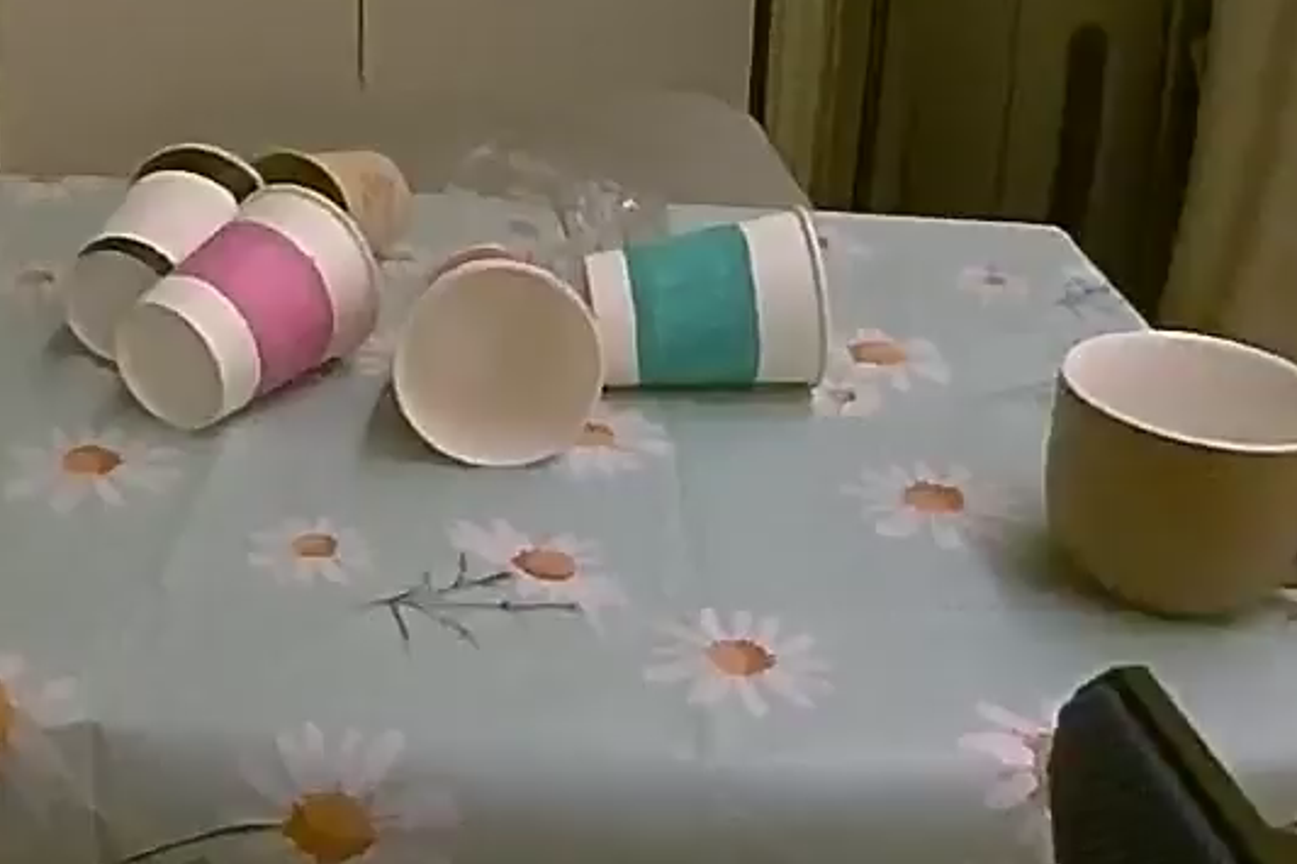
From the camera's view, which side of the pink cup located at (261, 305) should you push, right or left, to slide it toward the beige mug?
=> left
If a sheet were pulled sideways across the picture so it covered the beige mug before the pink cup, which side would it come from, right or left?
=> right
